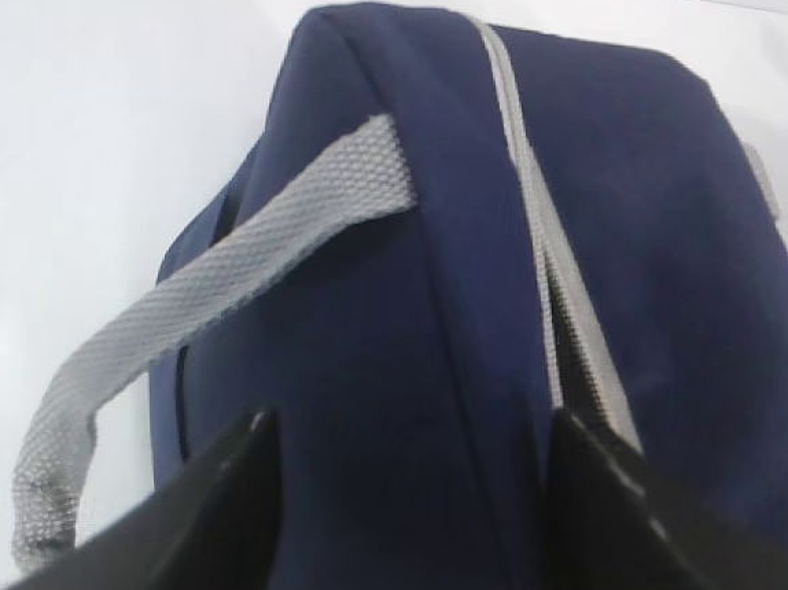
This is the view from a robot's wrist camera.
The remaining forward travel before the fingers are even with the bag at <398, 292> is 0.009 meters.
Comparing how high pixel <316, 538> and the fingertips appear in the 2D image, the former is lower.
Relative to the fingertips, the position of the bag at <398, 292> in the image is higher.
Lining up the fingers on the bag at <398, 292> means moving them 0.003 meters to the left and 0.028 meters up.
